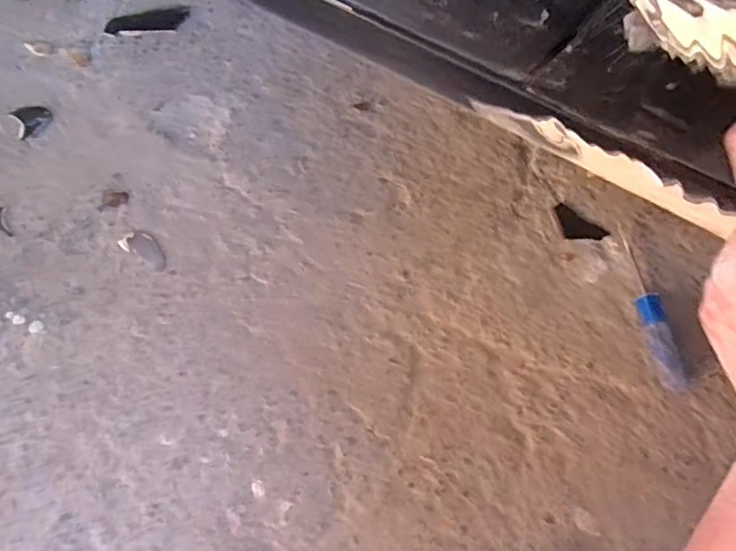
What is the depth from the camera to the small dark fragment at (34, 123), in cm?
60.5
